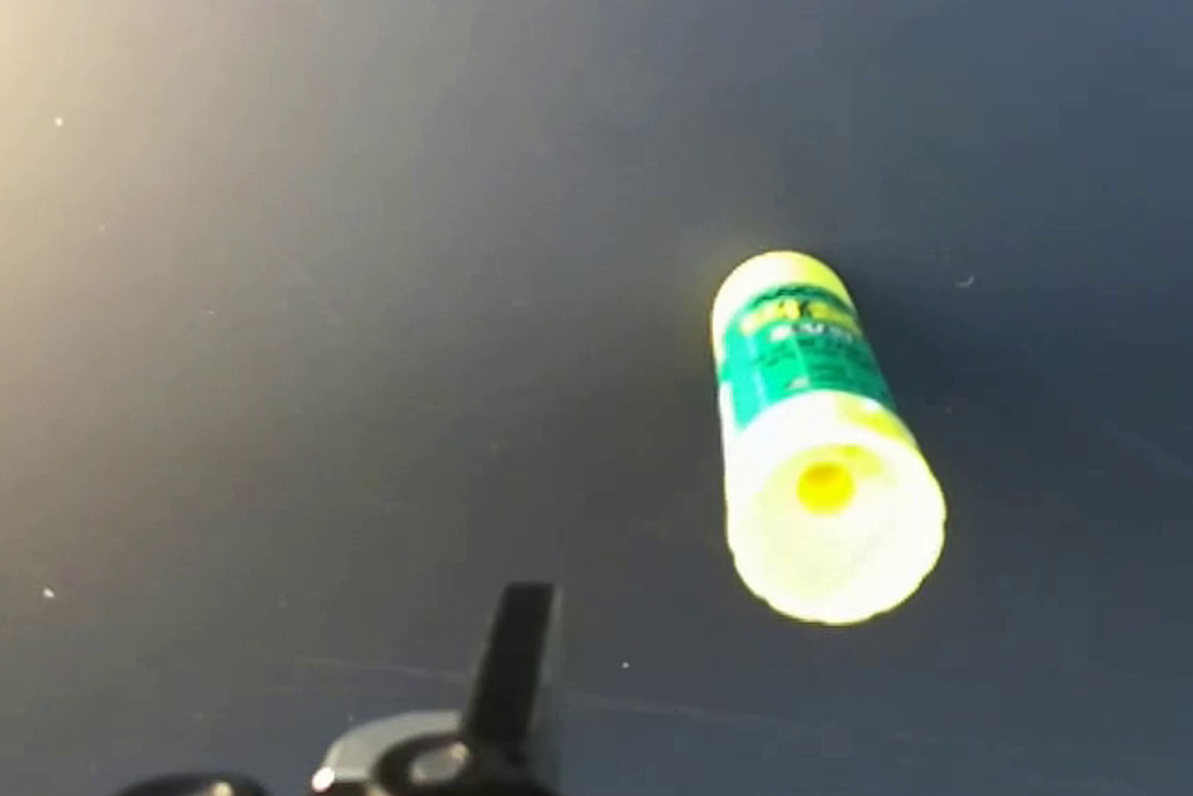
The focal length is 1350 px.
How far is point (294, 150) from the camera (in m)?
0.29
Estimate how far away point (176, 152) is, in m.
0.29
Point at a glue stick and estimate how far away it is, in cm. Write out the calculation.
Location: (833, 501)
Edge pixels: (725, 478), (890, 401)
Span in the image = √((890 − 725)² + (478 − 401)²) = 182 px
Real span ≈ 2.8 cm
Depth = focal length × real span ÷ span in the image = 1350 × 2.8 ÷ 182 = 20.8 cm
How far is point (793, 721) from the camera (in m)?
0.34
